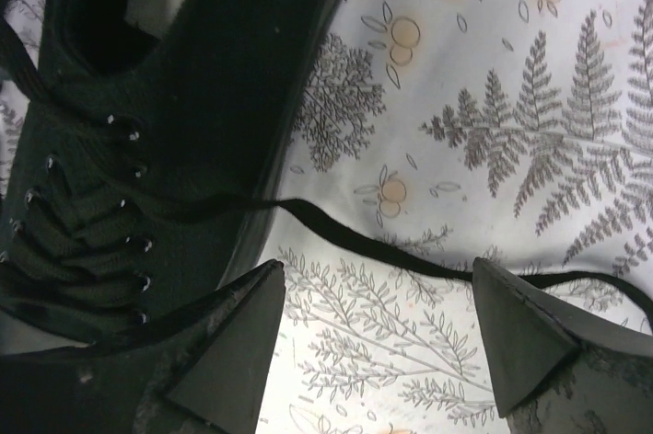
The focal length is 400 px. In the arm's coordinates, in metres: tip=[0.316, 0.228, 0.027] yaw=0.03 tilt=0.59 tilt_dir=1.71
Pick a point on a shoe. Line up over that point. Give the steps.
Shoe: at (157, 127)
Going straight down, the gripper lands at: (382, 245)
Error right in the image ≈ -0.055 m
Error up in the image ≈ 0.054 m
Image right, in the arm's axes = (cos(yaw), sin(yaw)) = (cos(0.03), sin(0.03)) = (1.000, 0.030)
Image up, in the arm's axes = (-sin(yaw), cos(yaw)) = (-0.030, 1.000)
Move = error right × image right + error up × image up = -0.055 × (1.000, 0.030) + 0.054 × (-0.030, 1.000) = (-0.057, 0.052) m
New position = tip + move = (0.316, 0.228) + (-0.057, 0.052) = (0.259, 0.280) m
Length of the move = √((-0.057)² + 0.052²) = 0.077 m
Lined up to begin with (within 0.02 m)? 0.077 ≥ 0.02, so no
